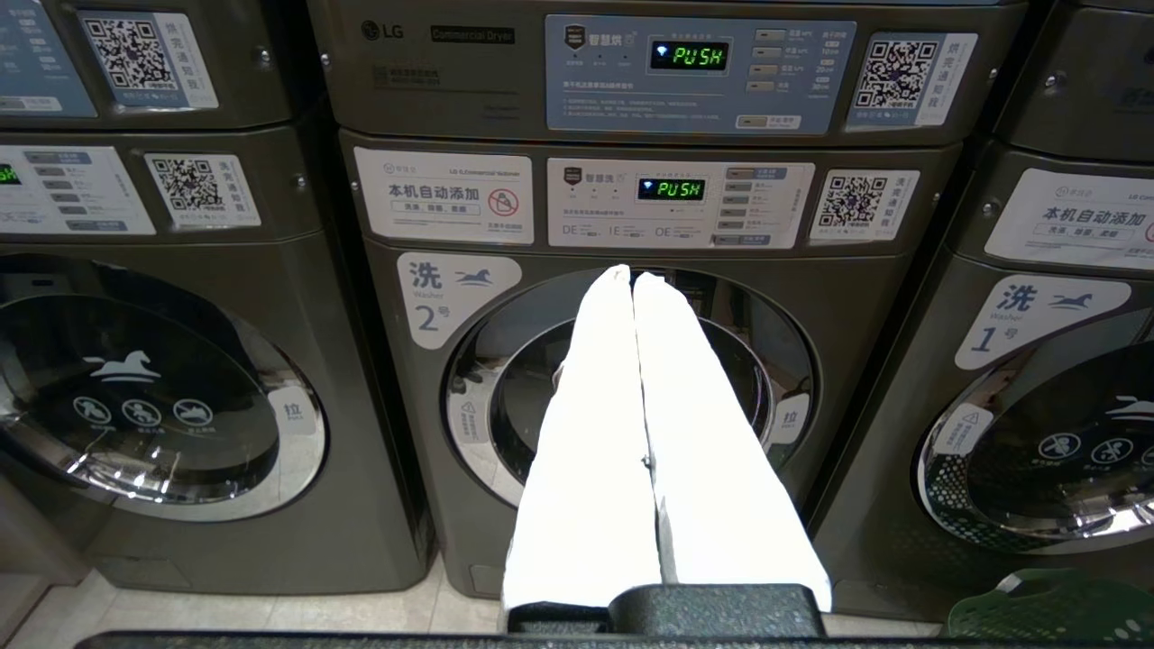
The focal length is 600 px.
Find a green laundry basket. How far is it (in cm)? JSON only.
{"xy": [1048, 605], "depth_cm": 101.5}
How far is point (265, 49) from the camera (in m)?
0.578
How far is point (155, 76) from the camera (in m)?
0.570
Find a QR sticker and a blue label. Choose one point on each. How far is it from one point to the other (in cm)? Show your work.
QR sticker: pixel (895, 70), depth ≈ 56.0 cm
Blue label: pixel (651, 75), depth ≈ 55.5 cm
Gap in the image plane ≈ 23.2 cm
Depth gap = 56.0 - 55.5 = 0.5 cm
Distance = sqrt(gap in the image plane^2 + depth gap^2) = sqrt(23.2^2 + 0.5^2) = 23.2 cm
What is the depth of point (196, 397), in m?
0.864
